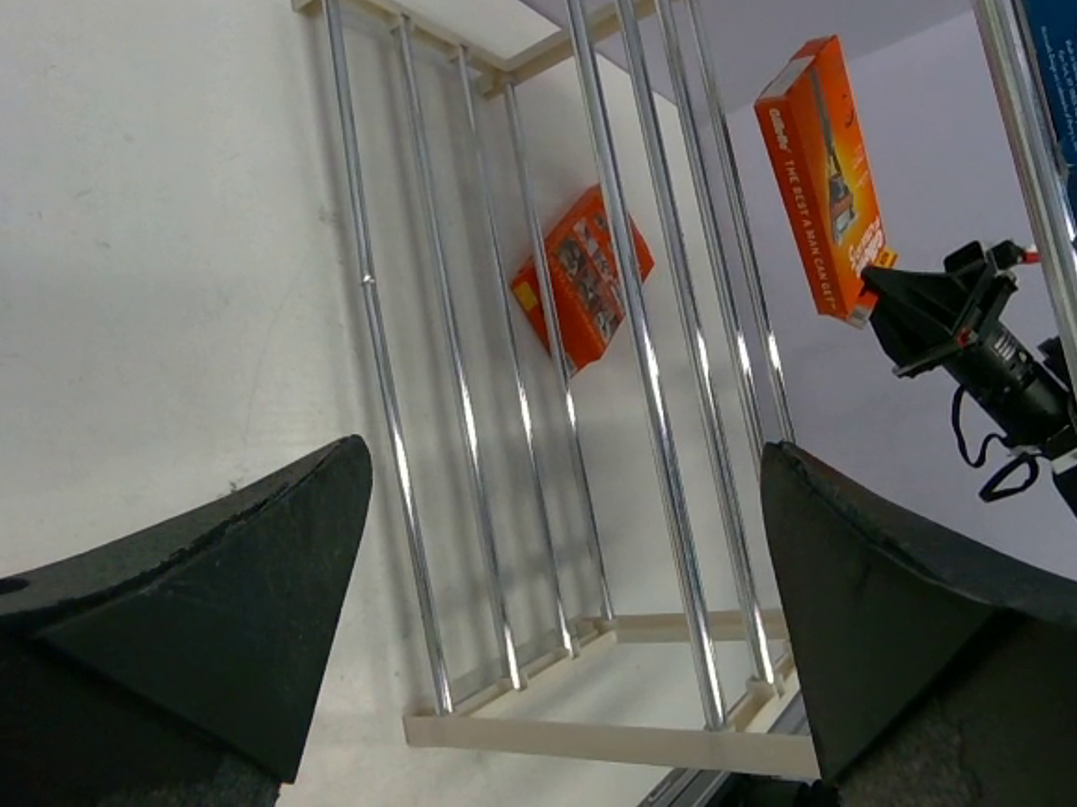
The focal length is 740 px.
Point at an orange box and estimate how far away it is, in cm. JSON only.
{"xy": [805, 109], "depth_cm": 46.5}
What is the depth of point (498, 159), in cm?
59.4
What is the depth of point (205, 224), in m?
0.367
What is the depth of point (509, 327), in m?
0.552
